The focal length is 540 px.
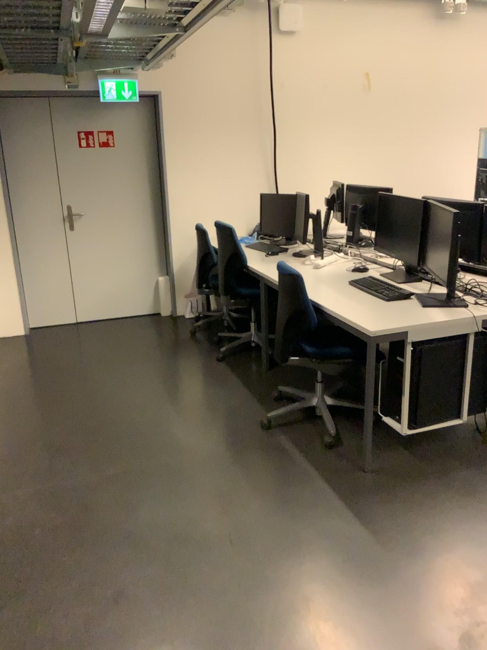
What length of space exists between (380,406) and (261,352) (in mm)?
1569

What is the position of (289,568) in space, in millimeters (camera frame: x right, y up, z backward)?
(176, -943, -2043)

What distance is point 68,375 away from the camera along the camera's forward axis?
3900 millimetres

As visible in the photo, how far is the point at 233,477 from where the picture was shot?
2.65m

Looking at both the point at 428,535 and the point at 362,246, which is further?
the point at 362,246

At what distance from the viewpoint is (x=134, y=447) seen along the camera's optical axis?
2.93 m

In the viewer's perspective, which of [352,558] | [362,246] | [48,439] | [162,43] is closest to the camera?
[352,558]

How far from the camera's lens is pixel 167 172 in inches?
192

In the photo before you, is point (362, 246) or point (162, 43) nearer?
point (162, 43)

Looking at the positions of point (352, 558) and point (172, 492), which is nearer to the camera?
point (352, 558)

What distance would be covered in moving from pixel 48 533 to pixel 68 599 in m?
0.40

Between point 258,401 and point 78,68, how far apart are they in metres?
2.62

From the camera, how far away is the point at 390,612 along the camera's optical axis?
1846 millimetres

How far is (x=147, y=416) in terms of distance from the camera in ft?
10.7

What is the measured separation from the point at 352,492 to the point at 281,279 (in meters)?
1.12

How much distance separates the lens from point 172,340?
4.61m

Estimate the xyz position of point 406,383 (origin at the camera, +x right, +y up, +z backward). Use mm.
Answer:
(780, -312, -2592)

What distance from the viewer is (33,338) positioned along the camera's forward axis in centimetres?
472

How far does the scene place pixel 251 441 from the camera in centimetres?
296

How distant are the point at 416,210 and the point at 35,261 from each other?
3408mm

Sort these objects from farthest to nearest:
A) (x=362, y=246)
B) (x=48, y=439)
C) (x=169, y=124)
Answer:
(x=169, y=124)
(x=362, y=246)
(x=48, y=439)

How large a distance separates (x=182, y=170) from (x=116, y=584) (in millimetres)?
3732

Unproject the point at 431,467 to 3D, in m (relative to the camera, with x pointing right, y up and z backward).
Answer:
(0.93, -0.73, -2.66)
